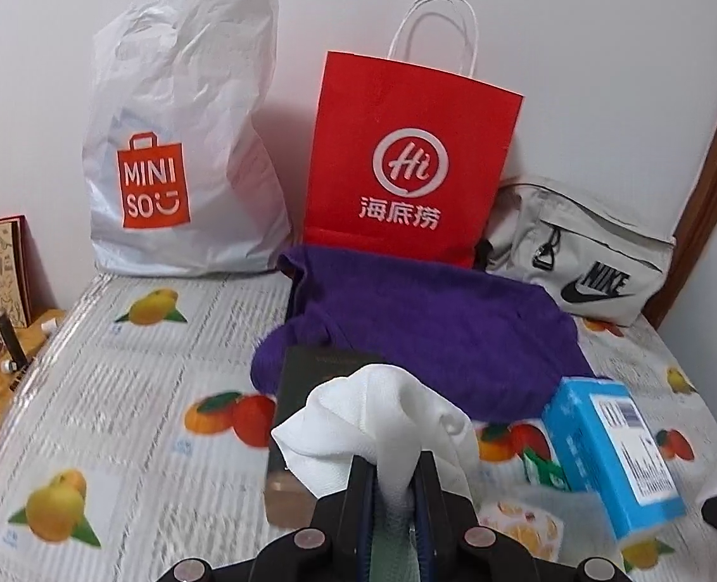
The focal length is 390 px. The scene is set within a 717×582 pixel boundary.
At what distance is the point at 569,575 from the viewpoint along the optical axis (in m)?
0.054

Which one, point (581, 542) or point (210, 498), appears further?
point (210, 498)

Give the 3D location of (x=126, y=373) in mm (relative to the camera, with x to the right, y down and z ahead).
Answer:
(-216, 66, 309)

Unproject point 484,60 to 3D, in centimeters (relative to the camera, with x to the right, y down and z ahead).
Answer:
(16.8, -34.3, 47.1)

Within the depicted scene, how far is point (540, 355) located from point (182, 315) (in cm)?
40.5

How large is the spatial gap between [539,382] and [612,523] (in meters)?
0.164

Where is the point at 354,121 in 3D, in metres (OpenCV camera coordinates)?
(-0.008, -0.193, 0.412)

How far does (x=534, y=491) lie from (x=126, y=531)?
29.3 centimetres

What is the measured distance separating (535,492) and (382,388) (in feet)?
0.630

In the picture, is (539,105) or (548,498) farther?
(539,105)

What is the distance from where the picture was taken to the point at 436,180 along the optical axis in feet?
1.463

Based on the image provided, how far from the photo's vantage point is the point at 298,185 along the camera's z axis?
56.1 centimetres

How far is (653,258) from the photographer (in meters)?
0.507

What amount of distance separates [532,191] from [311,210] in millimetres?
290

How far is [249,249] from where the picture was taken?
436 millimetres

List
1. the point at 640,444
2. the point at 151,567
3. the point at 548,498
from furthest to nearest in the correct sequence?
1. the point at 640,444
2. the point at 548,498
3. the point at 151,567

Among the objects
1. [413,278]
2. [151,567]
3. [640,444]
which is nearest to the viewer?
[151,567]

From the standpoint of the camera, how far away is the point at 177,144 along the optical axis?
329mm

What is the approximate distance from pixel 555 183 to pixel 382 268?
26.6 cm

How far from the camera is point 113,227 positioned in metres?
0.380

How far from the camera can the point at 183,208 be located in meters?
0.367

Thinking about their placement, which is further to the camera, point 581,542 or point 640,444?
point 640,444

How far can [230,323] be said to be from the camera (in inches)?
15.36
